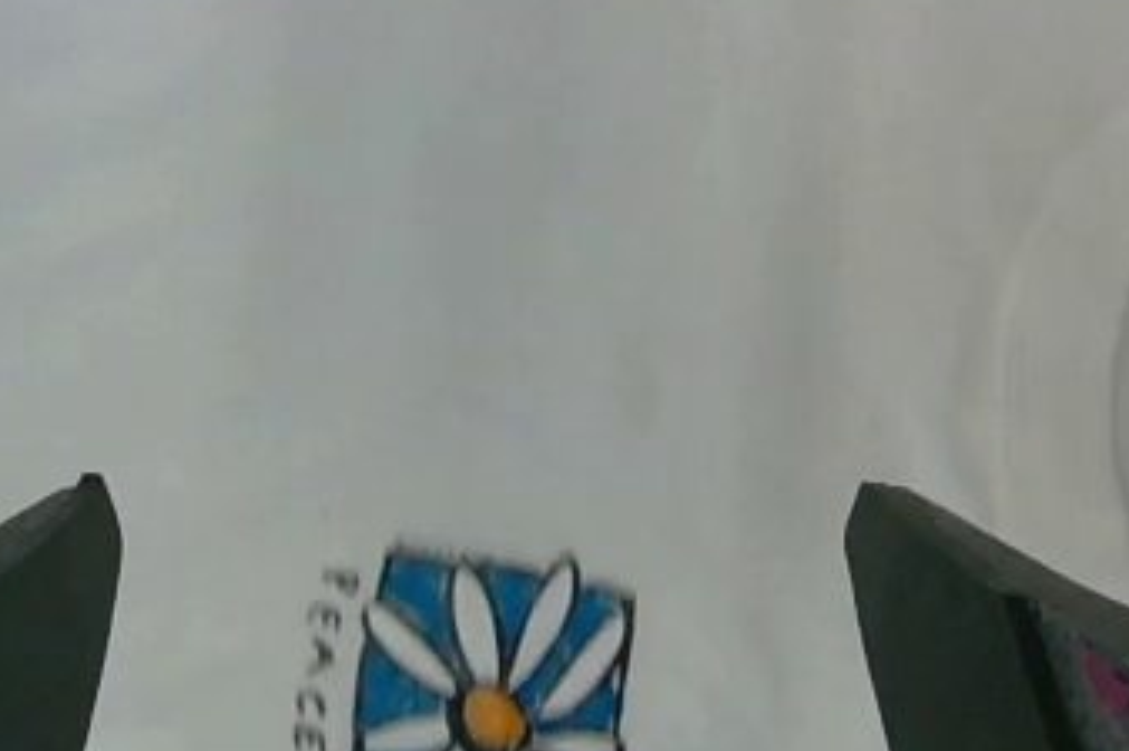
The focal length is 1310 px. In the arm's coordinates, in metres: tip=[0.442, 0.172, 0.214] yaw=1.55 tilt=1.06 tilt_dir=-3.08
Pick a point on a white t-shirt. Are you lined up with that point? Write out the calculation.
White t-shirt: at (500, 62)
Spot straight below the gripper: (608, 556)
Offset right in the picture ≈ -0.027 m
Offset up in the picture ≈ 0.135 m
Picture right, in the arm's axes = (cos(yaw), sin(yaw)) = (cos(1.55), sin(1.55)) = (0.021, 1.000)
Picture up, in the arm's axes = (-sin(yaw), cos(yaw)) = (-1.000, 0.021)
Move = offset right × picture right + offset up × picture up = -0.027 × (0.021, 1.000) + 0.135 × (-1.000, 0.021) = (-0.136, -0.024) m
Goal = tip + move = (0.442, 0.172) + (-0.136, -0.024) = (0.306, 0.148) m
Length of the move = √((-0.136)² + (-0.024)²) = 0.138 m
Lined up (within 0.02 m)? 0.138 ≥ 0.02, so no
